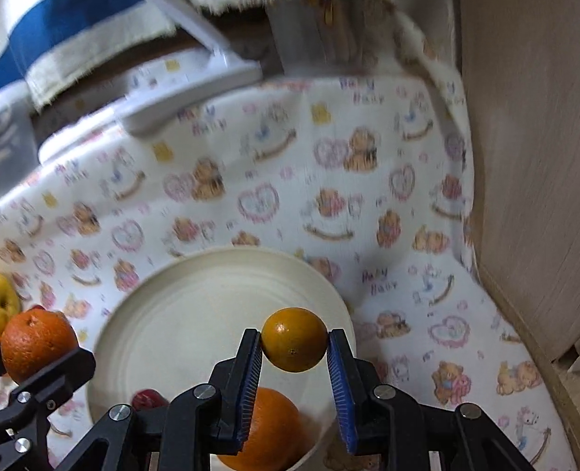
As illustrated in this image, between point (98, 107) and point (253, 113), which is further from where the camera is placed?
point (98, 107)

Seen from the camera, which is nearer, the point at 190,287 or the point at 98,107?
the point at 190,287

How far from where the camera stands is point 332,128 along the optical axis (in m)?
0.223

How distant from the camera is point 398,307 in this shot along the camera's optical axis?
0.232 metres

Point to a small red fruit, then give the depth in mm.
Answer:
(147,400), 143 mm

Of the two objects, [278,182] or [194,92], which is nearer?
[194,92]

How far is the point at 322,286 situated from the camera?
201 mm

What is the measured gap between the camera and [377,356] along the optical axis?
18.5 centimetres

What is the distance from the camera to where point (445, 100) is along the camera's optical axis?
0.650 feet

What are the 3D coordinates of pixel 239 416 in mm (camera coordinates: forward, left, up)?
(66, 14, -49)

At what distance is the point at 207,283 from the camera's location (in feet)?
0.783

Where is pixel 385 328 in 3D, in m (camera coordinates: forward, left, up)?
(0.211, -0.076, -0.073)

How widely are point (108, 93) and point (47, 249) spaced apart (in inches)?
7.63

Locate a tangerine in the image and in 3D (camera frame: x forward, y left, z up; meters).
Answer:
[264,434], at (0.106, 0.012, -0.089)

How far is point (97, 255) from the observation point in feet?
0.817

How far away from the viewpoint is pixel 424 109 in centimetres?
22.4

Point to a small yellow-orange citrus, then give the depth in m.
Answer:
(294, 339), 0.106 m

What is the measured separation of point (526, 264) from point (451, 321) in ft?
0.265

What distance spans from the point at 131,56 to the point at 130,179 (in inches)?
6.91

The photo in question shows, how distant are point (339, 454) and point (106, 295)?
265 mm

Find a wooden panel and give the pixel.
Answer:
[552,135]
